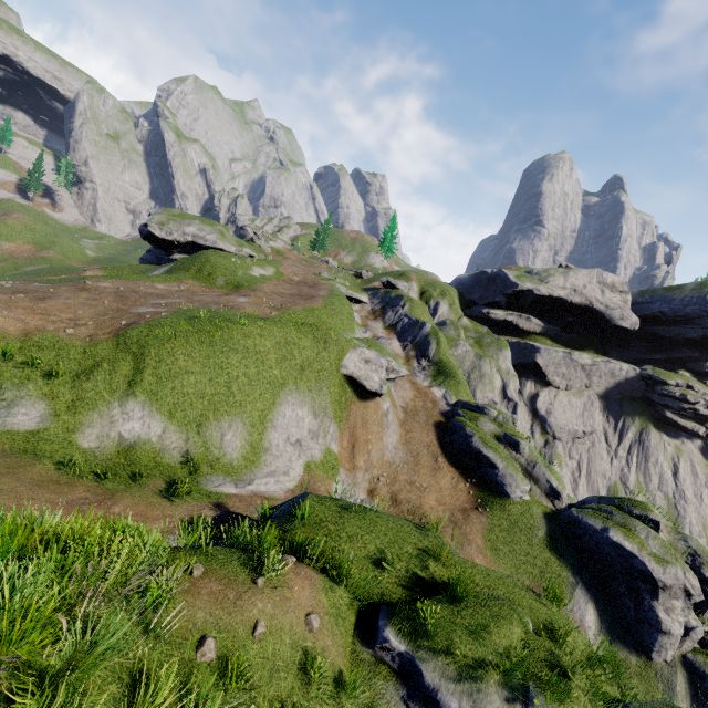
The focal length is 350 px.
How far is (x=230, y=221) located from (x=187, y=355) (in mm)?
71752

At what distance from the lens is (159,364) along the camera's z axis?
16.0 metres

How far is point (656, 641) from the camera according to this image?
15.9 m

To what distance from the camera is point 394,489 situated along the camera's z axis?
20.4m

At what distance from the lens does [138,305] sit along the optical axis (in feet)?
66.2

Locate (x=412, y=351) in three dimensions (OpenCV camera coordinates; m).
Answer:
(5.69, -0.27, 34.69)

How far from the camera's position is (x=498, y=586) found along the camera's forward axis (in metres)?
9.45

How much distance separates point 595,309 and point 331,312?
43.7 meters

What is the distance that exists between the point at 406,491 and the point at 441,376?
1309cm

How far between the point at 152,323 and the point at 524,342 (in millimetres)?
49385

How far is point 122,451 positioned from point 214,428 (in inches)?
139

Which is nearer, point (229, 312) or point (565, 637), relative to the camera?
point (565, 637)

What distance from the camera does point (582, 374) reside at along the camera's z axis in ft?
169

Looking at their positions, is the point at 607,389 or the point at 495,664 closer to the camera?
the point at 495,664

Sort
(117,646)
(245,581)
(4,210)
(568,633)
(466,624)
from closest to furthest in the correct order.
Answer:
(117,646) < (245,581) < (466,624) < (568,633) < (4,210)

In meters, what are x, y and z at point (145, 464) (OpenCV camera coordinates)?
(-8.14, 4.29, 13.81)

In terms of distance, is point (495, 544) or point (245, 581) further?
point (495, 544)

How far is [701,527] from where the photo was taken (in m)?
46.4

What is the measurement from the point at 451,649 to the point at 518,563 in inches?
542

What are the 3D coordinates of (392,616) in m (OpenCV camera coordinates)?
(0.82, 5.66, 7.63)

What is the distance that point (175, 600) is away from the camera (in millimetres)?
6113

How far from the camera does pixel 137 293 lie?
22.3 metres

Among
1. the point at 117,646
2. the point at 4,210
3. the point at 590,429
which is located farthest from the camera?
the point at 4,210
